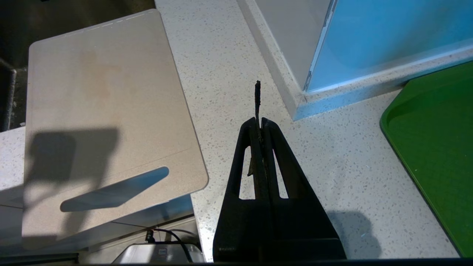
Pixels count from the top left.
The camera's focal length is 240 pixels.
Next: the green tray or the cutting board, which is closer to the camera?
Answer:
green tray
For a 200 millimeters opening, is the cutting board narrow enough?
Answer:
no
